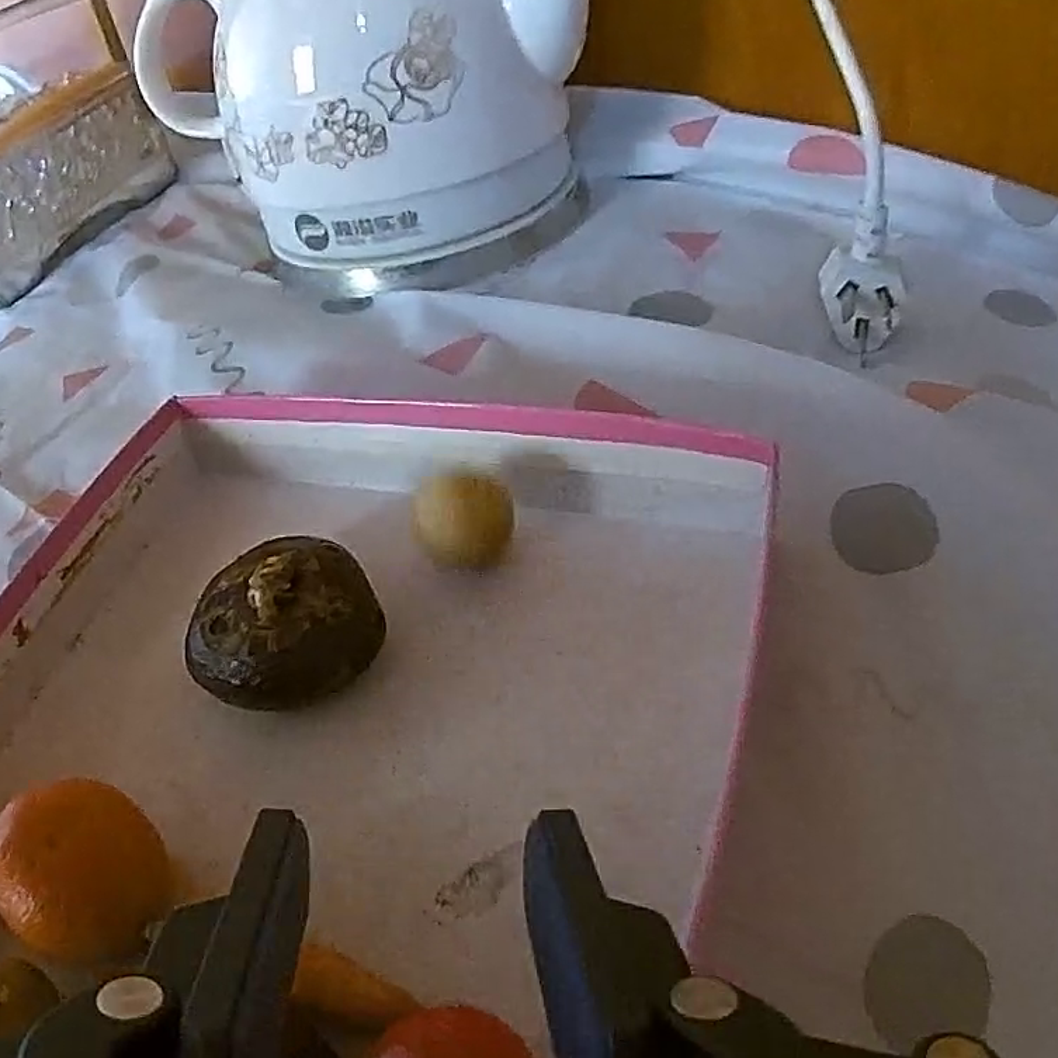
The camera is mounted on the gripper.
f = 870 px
Where along the depth axis is the pink-rimmed tray, counting from the camera? A rough figure will do. Don't use digits. Answer: twenty centimetres
Wider than 3.6 centimetres? I mean the small yellow fruit at column 460, row 513. Answer: nope
Need to know the nearer one: the white ceramic kettle or the small yellow fruit at column 460, row 513. Answer: the small yellow fruit
